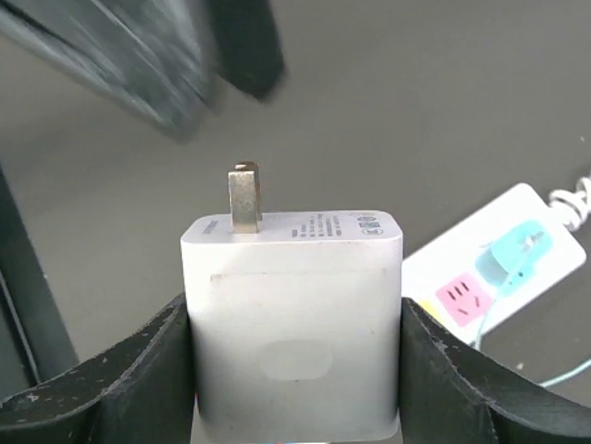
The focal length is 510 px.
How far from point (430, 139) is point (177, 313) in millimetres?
372

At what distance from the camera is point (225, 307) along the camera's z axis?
122mm

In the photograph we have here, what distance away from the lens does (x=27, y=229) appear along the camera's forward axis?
0.440 meters

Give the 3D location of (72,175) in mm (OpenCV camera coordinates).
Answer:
(-197, -40, 456)

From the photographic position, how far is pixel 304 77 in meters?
0.479

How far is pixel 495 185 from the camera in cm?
43.5

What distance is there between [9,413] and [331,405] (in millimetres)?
78

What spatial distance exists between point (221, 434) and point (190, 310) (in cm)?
3.4

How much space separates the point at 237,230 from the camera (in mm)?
127

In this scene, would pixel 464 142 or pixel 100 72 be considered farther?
pixel 464 142

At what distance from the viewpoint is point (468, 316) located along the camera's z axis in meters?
0.370

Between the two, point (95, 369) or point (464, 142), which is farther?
point (464, 142)

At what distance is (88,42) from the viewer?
0.074 metres

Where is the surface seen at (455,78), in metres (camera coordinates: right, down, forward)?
(0.149, -0.133, 0.472)

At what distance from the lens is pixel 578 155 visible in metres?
0.441

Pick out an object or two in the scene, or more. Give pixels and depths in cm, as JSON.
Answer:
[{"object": "white power strip", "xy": [552, 264], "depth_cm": 38.1}, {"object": "teal-green plug", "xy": [512, 248], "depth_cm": 34.2}, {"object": "plain white square block", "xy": [292, 326], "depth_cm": 12.3}]

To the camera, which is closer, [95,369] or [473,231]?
[95,369]

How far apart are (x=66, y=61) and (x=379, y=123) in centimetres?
40.5
